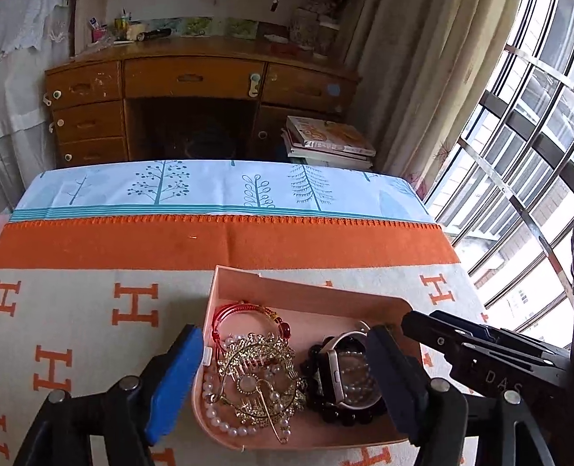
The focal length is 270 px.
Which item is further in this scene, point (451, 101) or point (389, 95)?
point (389, 95)

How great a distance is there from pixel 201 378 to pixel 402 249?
0.956ft

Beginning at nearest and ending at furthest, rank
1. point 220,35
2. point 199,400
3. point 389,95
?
point 199,400 → point 389,95 → point 220,35

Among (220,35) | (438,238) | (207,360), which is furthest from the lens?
(220,35)

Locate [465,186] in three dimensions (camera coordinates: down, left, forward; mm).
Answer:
(-163, -567, 722)

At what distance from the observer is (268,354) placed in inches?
7.48

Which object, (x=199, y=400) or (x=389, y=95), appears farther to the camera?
(x=389, y=95)

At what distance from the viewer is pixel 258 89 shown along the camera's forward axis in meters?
0.850

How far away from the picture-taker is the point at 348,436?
0.169 metres

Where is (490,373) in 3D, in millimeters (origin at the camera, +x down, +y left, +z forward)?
(60, -93, 85)

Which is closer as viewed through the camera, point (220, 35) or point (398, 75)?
point (398, 75)

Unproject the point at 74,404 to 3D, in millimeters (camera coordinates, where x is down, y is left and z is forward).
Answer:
(53, 69, 54)

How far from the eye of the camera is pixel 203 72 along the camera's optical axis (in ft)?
2.515

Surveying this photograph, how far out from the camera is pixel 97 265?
0.227m

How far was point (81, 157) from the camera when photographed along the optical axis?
86.3 cm

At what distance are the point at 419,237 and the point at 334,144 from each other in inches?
17.83

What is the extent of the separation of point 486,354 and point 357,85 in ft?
3.299

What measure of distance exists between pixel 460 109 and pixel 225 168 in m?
0.546

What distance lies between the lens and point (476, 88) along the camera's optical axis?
438mm

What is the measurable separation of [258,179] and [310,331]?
0.747 feet

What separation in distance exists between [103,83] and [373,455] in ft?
3.745

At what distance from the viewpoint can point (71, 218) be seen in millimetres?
256

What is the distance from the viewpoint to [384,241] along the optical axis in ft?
1.127
